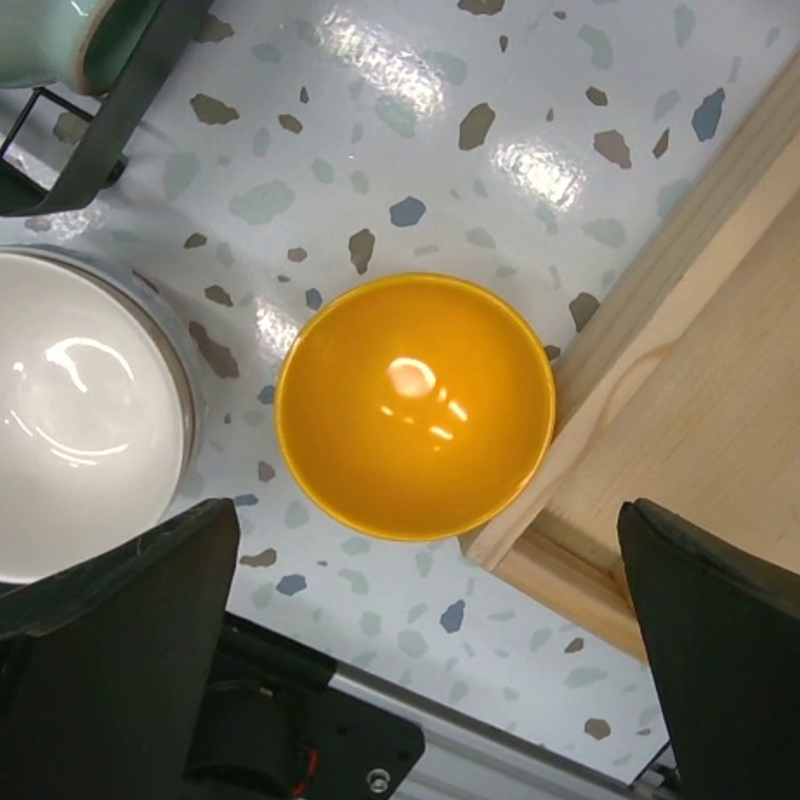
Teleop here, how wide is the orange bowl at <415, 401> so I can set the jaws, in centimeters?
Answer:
11.0
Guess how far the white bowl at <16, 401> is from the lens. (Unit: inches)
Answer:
12.1
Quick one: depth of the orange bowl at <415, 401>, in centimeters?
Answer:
30.5
